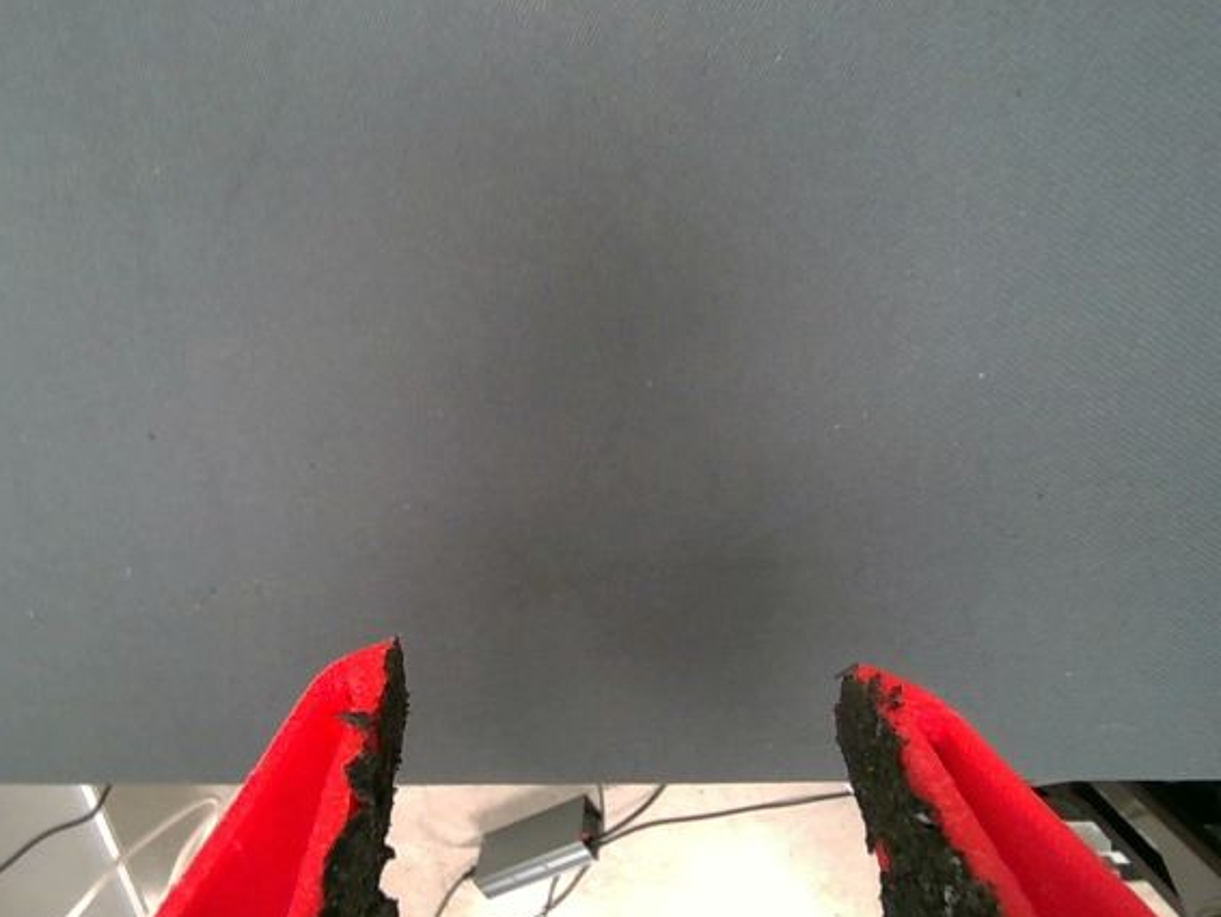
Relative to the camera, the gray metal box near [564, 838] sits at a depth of fifty-six inches.
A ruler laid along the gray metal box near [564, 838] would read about nine inches.
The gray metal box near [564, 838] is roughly four inches across.
